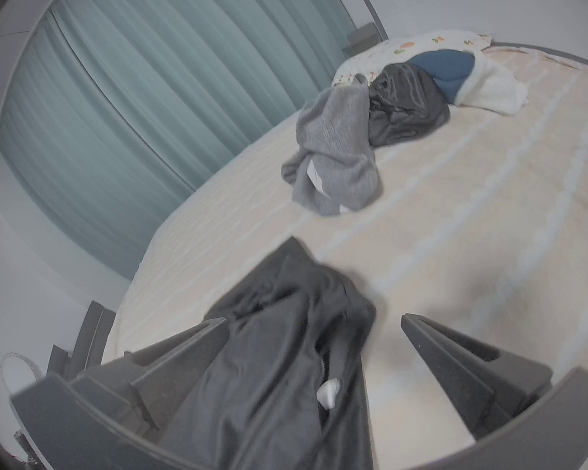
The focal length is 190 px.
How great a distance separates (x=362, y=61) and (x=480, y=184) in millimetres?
805

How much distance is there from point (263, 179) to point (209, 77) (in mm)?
1077

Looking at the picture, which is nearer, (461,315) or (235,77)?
(461,315)

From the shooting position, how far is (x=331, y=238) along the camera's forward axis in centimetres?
22.8

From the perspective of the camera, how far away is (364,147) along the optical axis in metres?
0.251

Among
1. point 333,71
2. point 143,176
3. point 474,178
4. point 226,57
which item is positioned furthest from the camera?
point 143,176

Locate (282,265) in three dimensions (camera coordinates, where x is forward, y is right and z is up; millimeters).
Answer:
(204, -12, -33)

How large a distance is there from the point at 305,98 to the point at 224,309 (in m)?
1.386

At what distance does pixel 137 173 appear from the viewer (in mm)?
1219

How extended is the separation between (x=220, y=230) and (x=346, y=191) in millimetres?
338

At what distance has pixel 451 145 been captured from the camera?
0.633 feet

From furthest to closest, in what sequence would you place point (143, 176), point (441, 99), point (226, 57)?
point (143, 176)
point (226, 57)
point (441, 99)

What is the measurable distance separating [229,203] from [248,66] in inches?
41.97

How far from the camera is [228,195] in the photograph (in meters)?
0.592

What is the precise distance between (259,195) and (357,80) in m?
0.331

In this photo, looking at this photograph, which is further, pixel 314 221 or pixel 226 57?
pixel 226 57

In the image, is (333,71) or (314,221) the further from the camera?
(333,71)

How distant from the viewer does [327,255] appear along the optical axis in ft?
0.707

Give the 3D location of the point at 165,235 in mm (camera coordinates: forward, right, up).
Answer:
(898, -677, -9)

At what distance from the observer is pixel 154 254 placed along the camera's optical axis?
81.3 centimetres

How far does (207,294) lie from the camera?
31.3 centimetres

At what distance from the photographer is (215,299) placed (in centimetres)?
29.2

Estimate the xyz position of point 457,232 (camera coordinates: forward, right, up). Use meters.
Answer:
(0.138, 0.151, 0.000)
